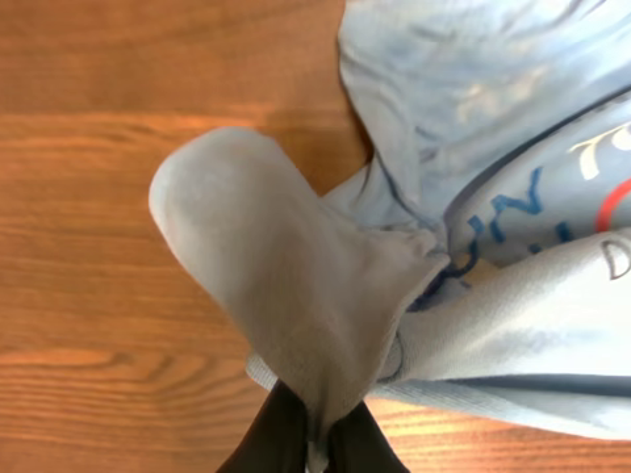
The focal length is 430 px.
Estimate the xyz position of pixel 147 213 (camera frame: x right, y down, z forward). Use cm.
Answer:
(-10.6, -1.5, 27.0)

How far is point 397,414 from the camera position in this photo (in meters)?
0.282

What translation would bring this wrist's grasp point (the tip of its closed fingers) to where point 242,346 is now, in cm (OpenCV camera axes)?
(-4.8, 3.9, 19.0)

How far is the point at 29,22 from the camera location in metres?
0.252

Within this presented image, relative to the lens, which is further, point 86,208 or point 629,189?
point 86,208

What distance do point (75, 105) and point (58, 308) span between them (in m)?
0.139

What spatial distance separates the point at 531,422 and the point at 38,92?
36.0 centimetres

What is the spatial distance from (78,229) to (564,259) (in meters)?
0.292

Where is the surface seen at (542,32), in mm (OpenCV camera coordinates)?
(115, -103, 213)

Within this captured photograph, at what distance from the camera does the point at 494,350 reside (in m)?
0.231

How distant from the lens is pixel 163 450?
31.6cm

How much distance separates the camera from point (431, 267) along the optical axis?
238 millimetres

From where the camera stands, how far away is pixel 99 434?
32.1 cm

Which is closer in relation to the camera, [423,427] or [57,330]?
[423,427]

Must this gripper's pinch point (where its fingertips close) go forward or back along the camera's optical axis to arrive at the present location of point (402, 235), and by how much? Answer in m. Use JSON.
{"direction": "forward", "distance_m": 0.152}

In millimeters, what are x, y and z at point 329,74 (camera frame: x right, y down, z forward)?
(8, -89, 235)

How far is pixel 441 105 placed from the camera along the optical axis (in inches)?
9.11

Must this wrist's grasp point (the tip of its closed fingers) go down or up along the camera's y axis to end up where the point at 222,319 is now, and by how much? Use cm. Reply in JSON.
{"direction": "down", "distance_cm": 2.1}

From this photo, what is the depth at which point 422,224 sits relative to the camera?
24.8 centimetres

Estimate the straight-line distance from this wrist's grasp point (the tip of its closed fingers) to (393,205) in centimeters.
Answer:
16.7

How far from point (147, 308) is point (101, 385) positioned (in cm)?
7.7

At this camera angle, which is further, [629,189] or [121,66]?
[121,66]

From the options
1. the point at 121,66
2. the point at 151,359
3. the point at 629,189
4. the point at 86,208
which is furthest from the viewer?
the point at 151,359

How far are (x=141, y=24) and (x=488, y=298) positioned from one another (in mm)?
246

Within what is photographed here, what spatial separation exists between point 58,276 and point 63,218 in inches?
1.65

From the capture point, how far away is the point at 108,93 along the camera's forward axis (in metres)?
0.255

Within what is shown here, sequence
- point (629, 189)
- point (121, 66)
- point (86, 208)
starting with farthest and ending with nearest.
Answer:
point (86, 208)
point (121, 66)
point (629, 189)
